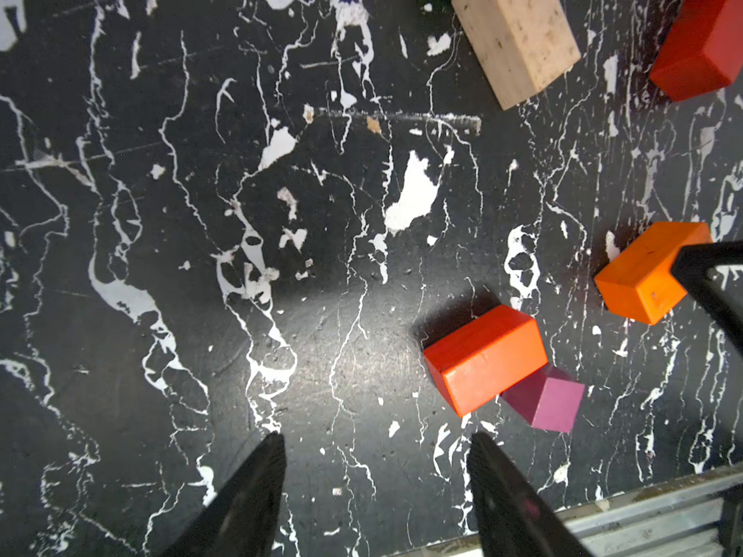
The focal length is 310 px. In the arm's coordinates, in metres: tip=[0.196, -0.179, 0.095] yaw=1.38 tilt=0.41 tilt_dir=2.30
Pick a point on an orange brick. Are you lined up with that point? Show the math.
Orange brick: at (642, 292)
Where the gripper would land: (342, 347)
Offset right in the picture ≈ 0.171 m
Offset up in the picture ≈ 0.026 m
Picture right, in the arm's axes = (cos(yaw), sin(yaw)) = (cos(1.38), sin(1.38)) = (0.190, 0.982)
Picture up, in the arm's axes = (-sin(yaw), cos(yaw)) = (-0.982, 0.190)
Move = offset right × picture right + offset up × picture up = 0.171 × (0.190, 0.982) + 0.026 × (-0.982, 0.190) = (0.007, 0.173) m
Goal = tip + move = (0.196, -0.179) + (0.007, 0.173) = (0.203, -0.006) m
Length of the move = √(0.007² + 0.173²) = 0.173 m
Lined up (within 0.02 m)? 0.173 ≥ 0.02, so no
